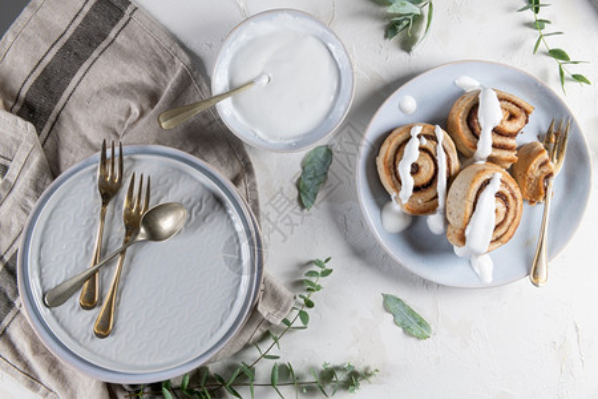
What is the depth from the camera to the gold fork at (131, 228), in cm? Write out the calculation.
Edges: (143, 175), (103, 338)
Physical size across the view ≈ 23.5 cm
Size in pixels = √((143 − 103)² + (338 − 175)²) = 168 px
Focal length ≈ 590 px
Depth = focal length × physical size ÷ size in pixels = 590 × 23.5 ÷ 168 = 82.5 cm
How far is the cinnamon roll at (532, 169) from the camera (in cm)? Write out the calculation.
Edges: (533, 141), (533, 204)
Physical size across the view ≈ 9.4 cm
Size in pixels = 204 − 141 = 63 px
Depth = focal length × physical size ÷ size in pixels = 590 × 9.4 ÷ 63 = 88.0 cm
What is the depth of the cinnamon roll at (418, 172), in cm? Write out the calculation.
Edges: (418, 123), (418, 215)
Physical size across the view ≈ 13.8 cm
Size in pixels = 215 − 123 = 92 px
Depth = focal length × physical size ÷ size in pixels = 590 × 13.8 ÷ 92 = 88.5 cm
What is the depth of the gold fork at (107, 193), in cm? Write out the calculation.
Edges: (114, 140), (90, 309)
Physical size across the view ≈ 23.8 cm
Size in pixels = √((114 − 90)² + (309 − 140)²) = 171 px
Depth = focal length × physical size ÷ size in pixels = 590 × 23.8 ÷ 171 = 82.1 cm
